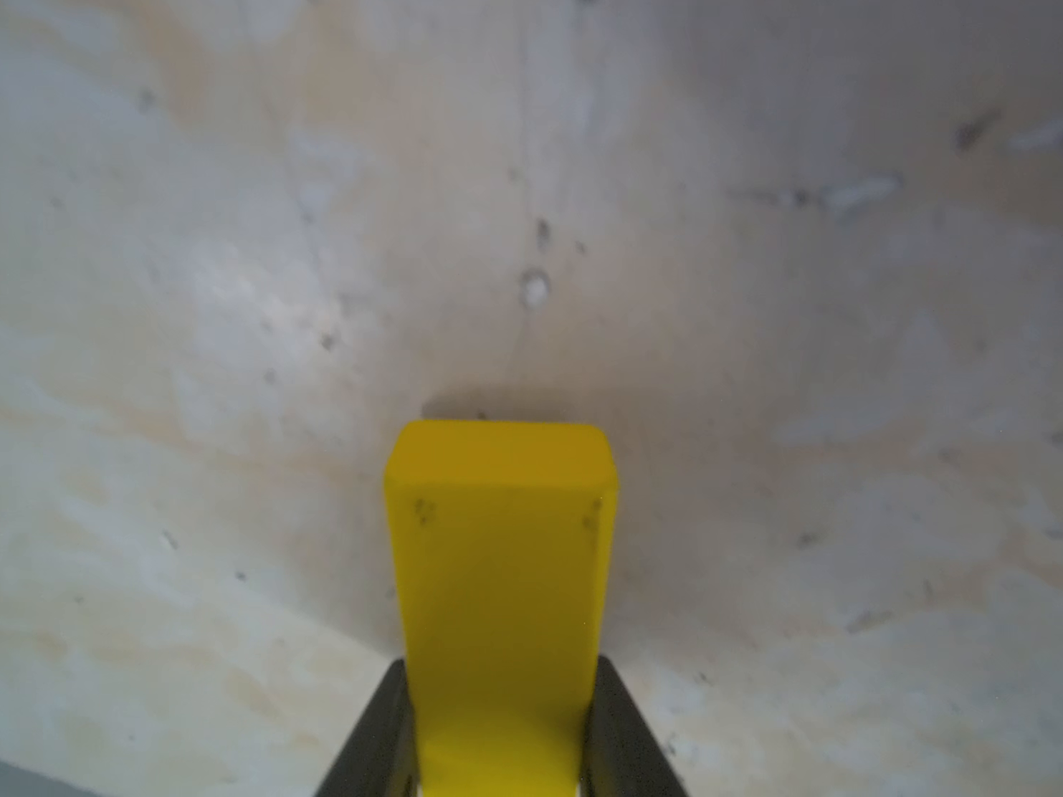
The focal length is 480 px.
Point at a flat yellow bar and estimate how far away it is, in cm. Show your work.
Pixel: (499, 571)
Opposite edges: (399, 608), (603, 608)
Apparent span = 603 - 399 = 204 px
Actual span ≈ 2.9 cm
Distance = focal length * actual span / apparent span = 480 * 2.9 / 204 = 6.8 cm
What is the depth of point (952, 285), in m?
0.064
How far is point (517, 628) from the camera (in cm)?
6.9
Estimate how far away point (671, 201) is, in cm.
5.9
